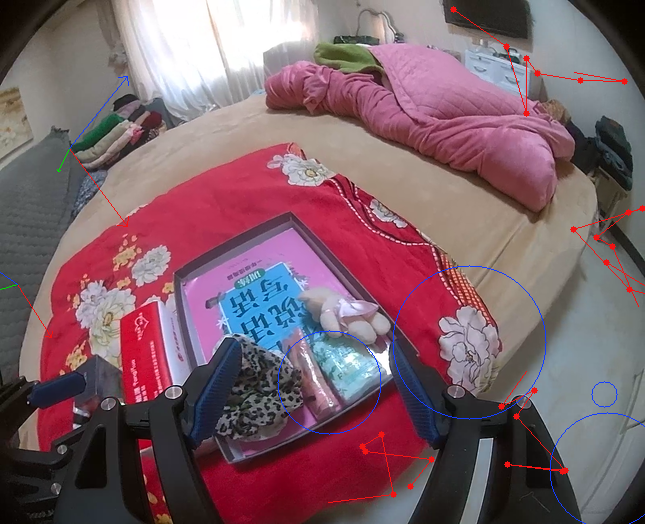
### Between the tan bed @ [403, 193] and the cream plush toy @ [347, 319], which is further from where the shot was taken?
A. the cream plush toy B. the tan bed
B.

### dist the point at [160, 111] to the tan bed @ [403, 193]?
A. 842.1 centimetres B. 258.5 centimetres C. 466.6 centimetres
B.

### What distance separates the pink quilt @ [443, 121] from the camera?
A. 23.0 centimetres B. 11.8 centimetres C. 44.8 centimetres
C.

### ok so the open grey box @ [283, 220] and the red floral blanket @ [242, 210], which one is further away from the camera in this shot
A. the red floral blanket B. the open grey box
A.

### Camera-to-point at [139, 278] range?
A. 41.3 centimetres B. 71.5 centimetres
A.

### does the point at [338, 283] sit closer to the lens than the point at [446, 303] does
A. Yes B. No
B.

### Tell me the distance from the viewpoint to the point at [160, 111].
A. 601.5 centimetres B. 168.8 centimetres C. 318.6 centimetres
B.

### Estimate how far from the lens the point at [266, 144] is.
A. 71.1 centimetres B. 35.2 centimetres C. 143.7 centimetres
A.

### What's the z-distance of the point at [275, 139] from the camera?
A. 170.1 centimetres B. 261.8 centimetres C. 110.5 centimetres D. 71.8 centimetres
D.

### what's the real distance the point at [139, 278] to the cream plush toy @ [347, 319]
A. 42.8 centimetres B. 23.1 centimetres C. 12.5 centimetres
A.

